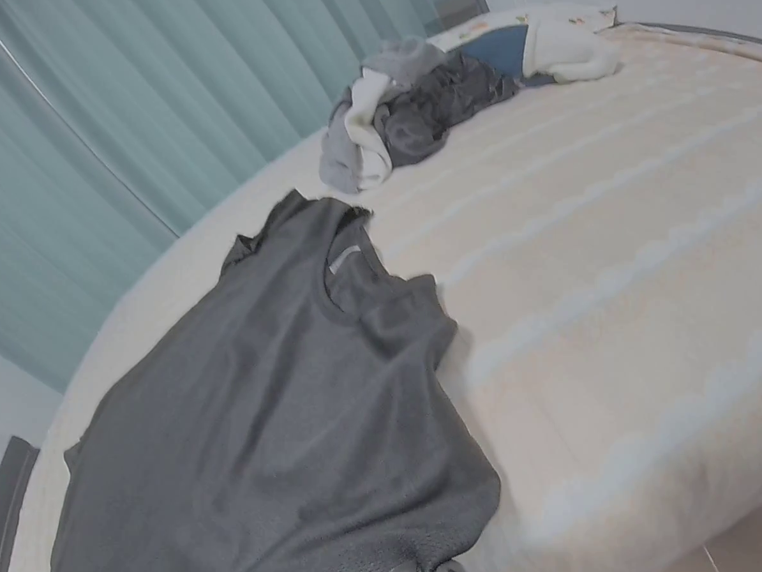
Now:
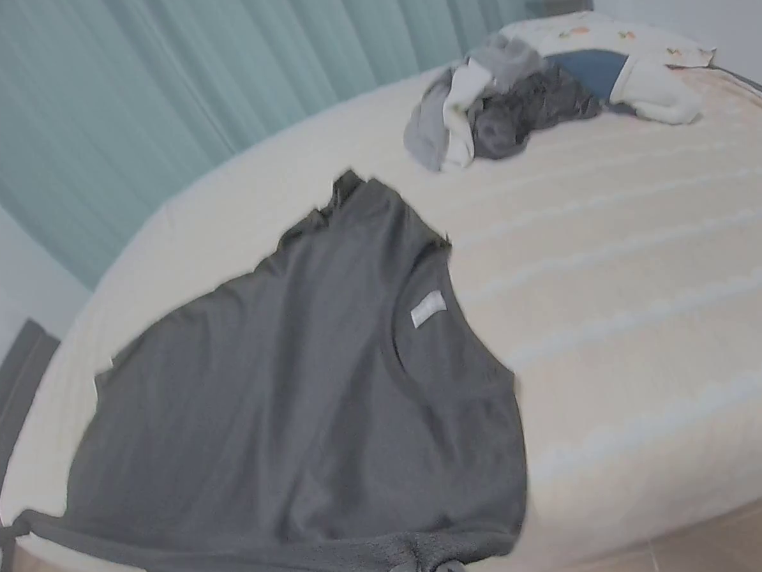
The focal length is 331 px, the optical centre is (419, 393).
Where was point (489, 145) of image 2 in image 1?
[404, 147]
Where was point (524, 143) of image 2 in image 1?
[444, 139]
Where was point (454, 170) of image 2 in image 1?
[374, 185]
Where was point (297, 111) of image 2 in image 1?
[230, 181]
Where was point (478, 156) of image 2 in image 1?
[396, 164]
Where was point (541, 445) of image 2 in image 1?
[543, 485]
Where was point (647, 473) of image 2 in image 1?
[704, 481]
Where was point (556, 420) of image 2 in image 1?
[556, 442]
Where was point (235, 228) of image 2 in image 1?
[173, 305]
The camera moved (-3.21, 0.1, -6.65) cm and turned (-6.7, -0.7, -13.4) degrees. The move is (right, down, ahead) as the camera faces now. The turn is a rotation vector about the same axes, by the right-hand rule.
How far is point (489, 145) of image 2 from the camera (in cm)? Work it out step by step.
Match in image 1: (404, 147)
Lens distortion: too large to triangulate
Estimated depth ~ 37.0 cm
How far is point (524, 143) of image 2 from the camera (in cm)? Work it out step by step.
Match in image 1: (444, 139)
Lens distortion: too large to triangulate
Estimated depth ~ 39.0 cm
